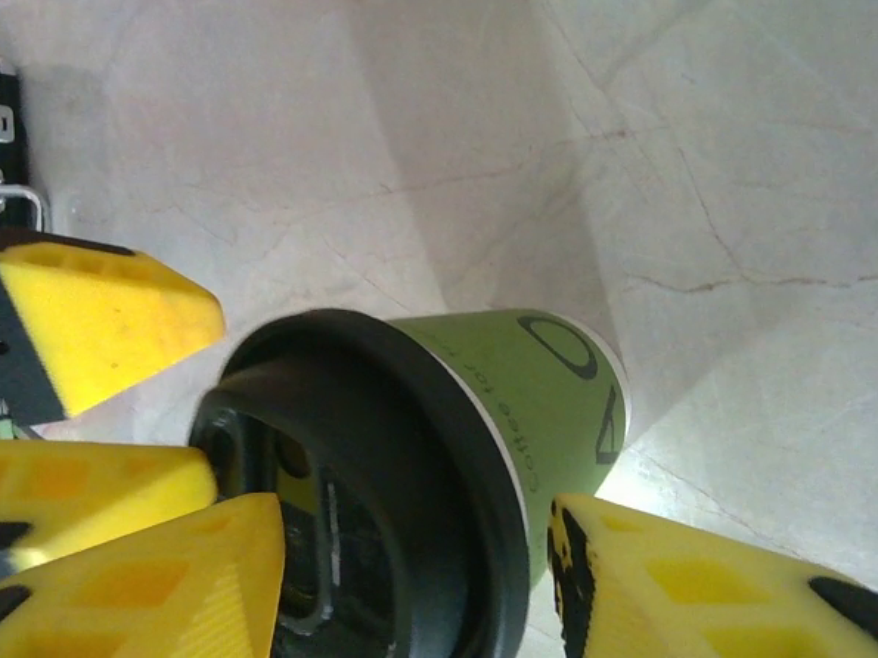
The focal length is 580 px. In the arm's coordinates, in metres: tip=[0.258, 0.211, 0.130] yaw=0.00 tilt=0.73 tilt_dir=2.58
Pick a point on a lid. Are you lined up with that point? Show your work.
Lid: pixel (382, 452)
Going straight down, the gripper lands at: (414, 524)
Offset right in the picture: about -0.007 m
Offset up in the picture: about 0.010 m
Picture right, in the arm's axes = (cos(yaw), sin(yaw)) = (cos(0.00), sin(0.00)) = (1.000, 0.000)
Picture up, in the arm's axes = (-sin(yaw), cos(yaw)) = (0.000, 1.000)
Move = offset right * picture right + offset up * picture up = -0.007 * (1.000, 0.000) + 0.010 * (0.000, 1.000) = (-0.007, 0.010) m
Goal = tip + move = (0.258, 0.211) + (-0.007, 0.010) = (0.251, 0.221) m
Distance to move = sqrt((-0.007)^2 + 0.010^2) = 0.012 m
Lined up (within 0.02 m)? 0.012 < 0.02, so yes
